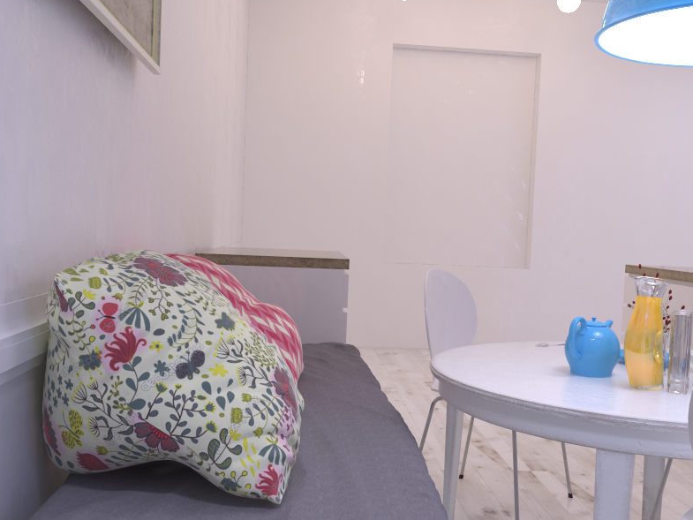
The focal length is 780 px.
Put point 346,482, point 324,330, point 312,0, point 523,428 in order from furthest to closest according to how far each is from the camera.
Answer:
point 312,0 → point 324,330 → point 523,428 → point 346,482

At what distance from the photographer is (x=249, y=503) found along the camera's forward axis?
1.40 m

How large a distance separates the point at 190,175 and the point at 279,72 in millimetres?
3090

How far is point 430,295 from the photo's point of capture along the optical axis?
279cm

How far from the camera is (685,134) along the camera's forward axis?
6.50 meters

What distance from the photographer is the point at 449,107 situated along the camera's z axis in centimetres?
652

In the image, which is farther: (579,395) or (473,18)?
(473,18)

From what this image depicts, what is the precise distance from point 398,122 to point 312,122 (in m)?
0.72

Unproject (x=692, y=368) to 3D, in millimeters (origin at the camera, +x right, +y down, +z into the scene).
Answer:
(961, 302, 2125)

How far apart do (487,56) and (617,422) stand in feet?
17.8

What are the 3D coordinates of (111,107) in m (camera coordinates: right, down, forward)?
(-0.59, -0.39, 2.02)

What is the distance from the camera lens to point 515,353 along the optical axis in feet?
7.49

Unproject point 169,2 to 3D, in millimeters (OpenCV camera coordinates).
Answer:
(-617, -903, 2792)

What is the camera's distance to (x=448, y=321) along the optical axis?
2.93 m

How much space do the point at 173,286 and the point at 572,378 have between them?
101 cm

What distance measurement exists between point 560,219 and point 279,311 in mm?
4669

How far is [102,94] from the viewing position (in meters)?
1.93

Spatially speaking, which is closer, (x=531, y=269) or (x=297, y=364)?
(x=297, y=364)

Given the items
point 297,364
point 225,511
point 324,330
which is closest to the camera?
point 225,511

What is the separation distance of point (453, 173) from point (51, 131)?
17.1 ft

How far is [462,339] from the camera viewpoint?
9.71 feet

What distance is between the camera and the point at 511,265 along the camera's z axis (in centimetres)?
661

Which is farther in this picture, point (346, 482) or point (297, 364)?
point (297, 364)
